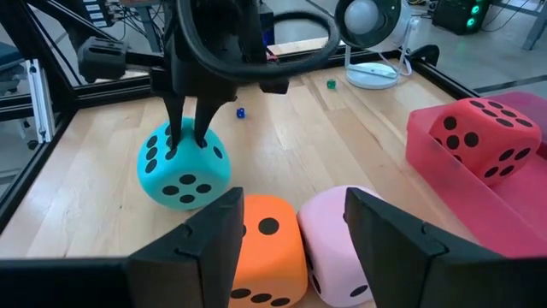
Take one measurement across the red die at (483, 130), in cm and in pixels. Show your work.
Actual span ≈ 10.2 cm
Endpoints: (453, 104), (523, 164)
Span in pixels = √((523 − 453)² + (164 − 104)²) = 92 px
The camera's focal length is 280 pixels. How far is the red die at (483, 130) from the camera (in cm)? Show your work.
Distance = focal length × actual span ÷ span in pixels = 280 × 10.2 ÷ 92 = 31.0 cm
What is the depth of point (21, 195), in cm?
38.7
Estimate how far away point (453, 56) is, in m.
2.577
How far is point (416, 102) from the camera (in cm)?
50.0
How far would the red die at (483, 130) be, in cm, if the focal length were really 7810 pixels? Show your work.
Distance = focal length × actual span ÷ span in pixels = 7810 × 10.2 ÷ 92 = 865.9 cm
